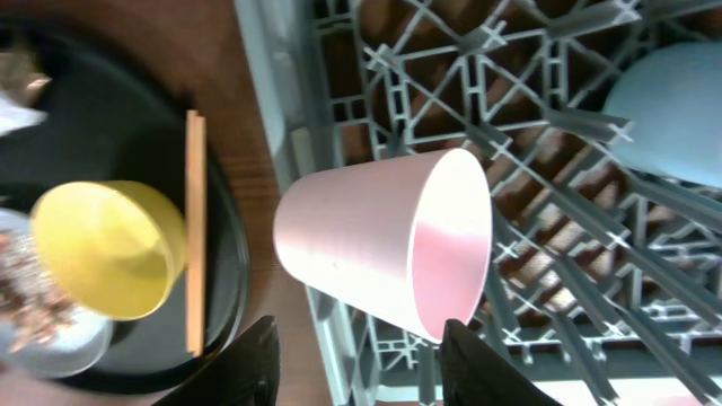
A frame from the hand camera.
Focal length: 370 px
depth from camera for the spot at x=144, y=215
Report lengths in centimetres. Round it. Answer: 27 centimetres
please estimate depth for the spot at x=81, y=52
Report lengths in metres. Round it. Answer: 0.28 metres
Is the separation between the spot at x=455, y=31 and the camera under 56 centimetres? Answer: Yes
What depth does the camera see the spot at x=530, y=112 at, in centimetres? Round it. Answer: 24 centimetres
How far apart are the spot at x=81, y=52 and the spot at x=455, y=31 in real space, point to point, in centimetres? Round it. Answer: 28 centimetres
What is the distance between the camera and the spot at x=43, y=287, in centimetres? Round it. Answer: 35 centimetres
